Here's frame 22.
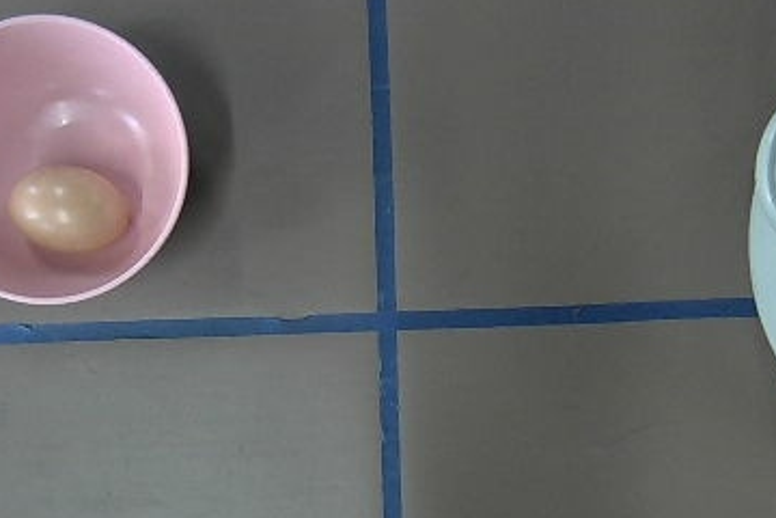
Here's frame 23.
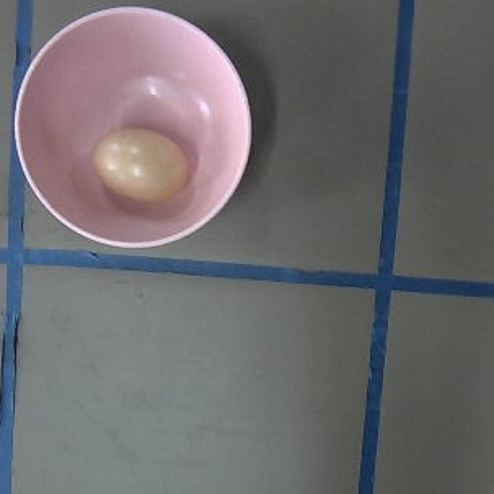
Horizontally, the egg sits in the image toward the left.
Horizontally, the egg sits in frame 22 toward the left.
